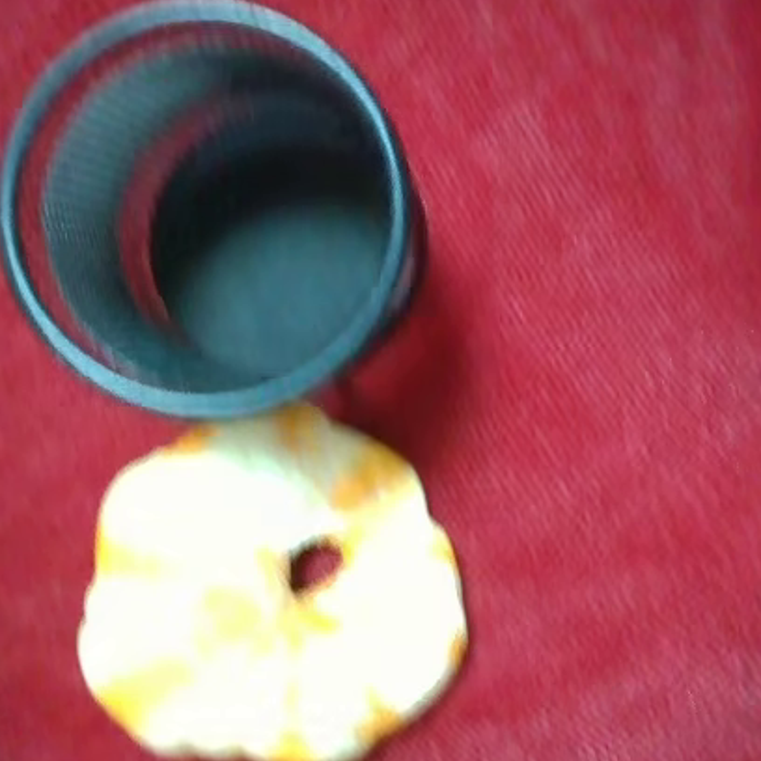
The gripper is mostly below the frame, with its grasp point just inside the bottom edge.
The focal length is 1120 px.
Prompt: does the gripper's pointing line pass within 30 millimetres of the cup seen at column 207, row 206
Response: nope

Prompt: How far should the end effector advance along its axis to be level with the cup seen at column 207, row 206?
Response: 8.4 inches

